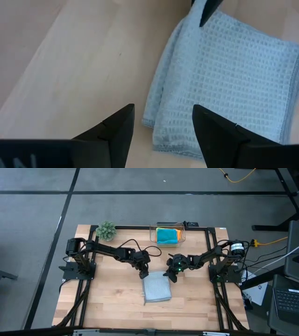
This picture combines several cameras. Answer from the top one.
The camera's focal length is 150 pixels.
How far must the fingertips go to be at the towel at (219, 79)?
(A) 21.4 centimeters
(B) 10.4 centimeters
B
